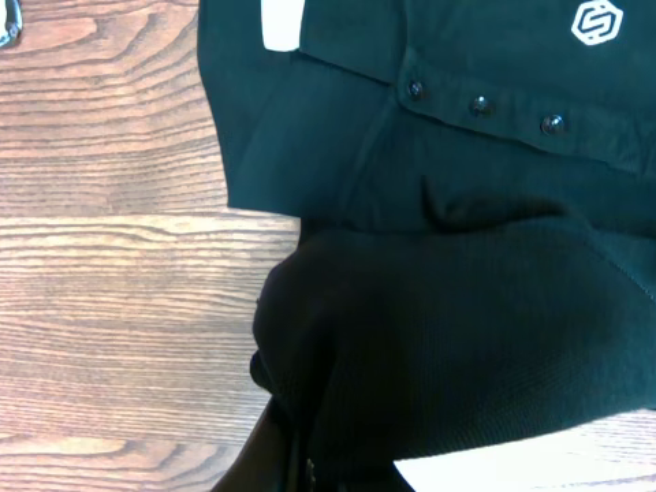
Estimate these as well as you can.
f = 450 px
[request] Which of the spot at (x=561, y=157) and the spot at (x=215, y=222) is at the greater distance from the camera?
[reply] The spot at (x=215, y=222)
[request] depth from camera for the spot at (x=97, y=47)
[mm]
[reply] 273 mm
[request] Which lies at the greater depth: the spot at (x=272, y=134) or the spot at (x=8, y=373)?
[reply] The spot at (x=8, y=373)
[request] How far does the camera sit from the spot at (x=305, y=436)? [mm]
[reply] 73 mm
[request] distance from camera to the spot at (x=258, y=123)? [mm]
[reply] 254 mm
